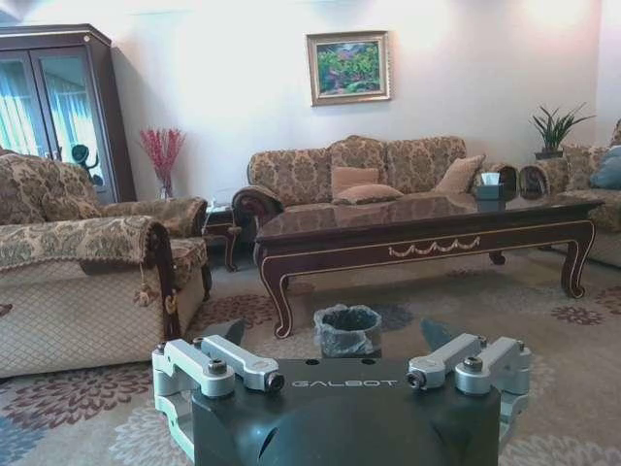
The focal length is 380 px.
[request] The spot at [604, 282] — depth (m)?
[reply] I'd say 2.152 metres.
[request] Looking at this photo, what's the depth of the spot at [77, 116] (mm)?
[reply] Looks like 3234 millimetres.
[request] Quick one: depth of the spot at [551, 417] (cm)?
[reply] I'd say 113.9 centimetres.
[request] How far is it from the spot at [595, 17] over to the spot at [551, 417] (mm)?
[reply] approx 4390 millimetres
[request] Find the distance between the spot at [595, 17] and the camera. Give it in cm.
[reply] About 381.9 centimetres from the camera.
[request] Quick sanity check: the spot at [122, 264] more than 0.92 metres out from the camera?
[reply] yes
